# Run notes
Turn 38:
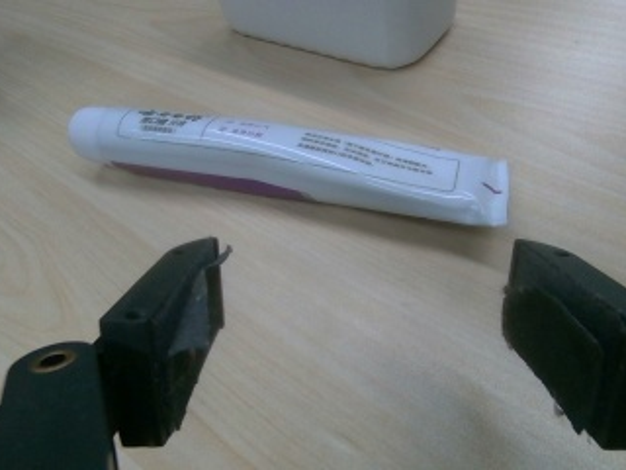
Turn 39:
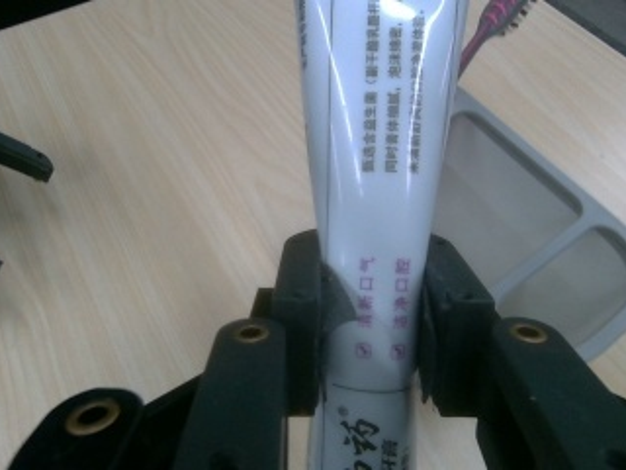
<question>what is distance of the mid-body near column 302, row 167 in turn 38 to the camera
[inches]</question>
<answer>6.6</answer>
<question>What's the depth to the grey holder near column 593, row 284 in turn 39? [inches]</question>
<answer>6.5</answer>
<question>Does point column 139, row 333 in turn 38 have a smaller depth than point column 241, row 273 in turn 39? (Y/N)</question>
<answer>Y</answer>
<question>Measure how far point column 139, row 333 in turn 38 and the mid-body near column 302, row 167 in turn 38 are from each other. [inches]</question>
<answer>4.4</answer>
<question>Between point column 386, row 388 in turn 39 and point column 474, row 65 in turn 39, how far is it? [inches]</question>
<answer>14.5</answer>
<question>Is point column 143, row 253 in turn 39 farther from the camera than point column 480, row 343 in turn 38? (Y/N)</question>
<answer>Y</answer>
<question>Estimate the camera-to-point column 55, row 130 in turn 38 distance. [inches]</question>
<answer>10.0</answer>
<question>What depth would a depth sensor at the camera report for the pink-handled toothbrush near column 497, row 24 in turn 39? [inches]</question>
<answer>7.6</answer>
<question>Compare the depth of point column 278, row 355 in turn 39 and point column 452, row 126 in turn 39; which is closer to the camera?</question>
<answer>point column 278, row 355 in turn 39</answer>
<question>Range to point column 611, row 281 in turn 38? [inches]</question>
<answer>2.9</answer>
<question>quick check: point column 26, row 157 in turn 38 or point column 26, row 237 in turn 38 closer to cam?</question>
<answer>point column 26, row 237 in turn 38</answer>
